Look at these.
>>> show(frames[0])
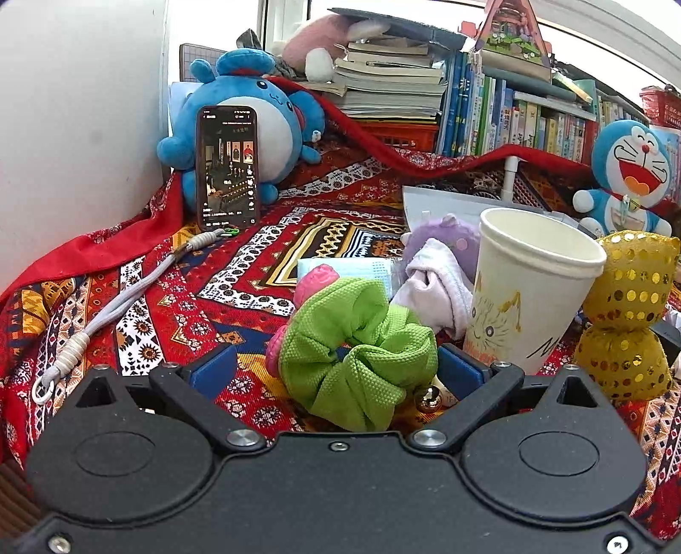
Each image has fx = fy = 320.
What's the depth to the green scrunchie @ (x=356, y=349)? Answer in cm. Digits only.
13.5
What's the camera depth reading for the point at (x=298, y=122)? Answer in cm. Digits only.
48.1
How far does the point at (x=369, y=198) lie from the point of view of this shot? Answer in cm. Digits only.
53.6
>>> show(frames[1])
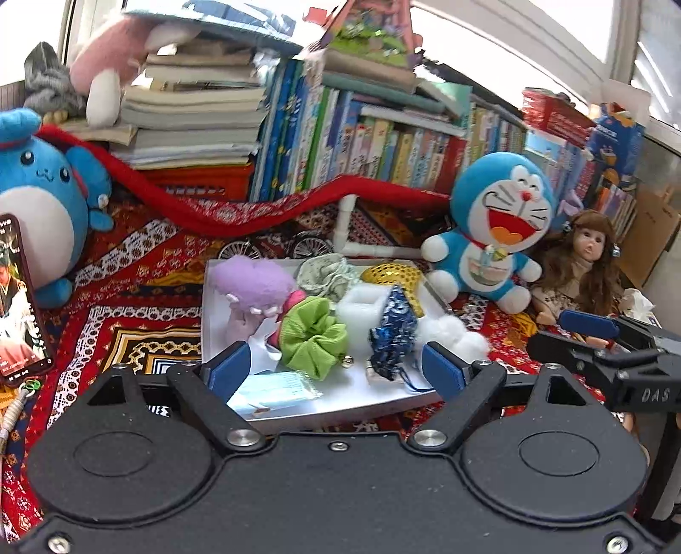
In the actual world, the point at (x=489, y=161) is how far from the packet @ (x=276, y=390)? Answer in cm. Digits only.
40.3
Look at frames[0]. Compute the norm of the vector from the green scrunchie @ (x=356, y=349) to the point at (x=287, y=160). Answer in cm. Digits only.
40.1
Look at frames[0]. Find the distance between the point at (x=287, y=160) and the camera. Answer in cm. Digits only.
47.0
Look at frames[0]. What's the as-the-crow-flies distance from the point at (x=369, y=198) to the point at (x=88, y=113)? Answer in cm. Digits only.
44.8
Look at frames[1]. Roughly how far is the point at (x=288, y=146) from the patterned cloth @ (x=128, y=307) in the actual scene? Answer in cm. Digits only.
30.7
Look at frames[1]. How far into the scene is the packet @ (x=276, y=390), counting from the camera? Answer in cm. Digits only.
26.1
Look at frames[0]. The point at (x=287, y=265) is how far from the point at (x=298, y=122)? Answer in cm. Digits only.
29.6
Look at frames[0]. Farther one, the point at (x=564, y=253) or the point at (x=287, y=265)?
point at (x=287, y=265)
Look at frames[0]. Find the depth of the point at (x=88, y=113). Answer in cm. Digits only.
24.0
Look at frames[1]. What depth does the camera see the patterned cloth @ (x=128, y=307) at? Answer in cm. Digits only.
32.6
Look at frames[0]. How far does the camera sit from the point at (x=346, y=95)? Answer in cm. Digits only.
49.9
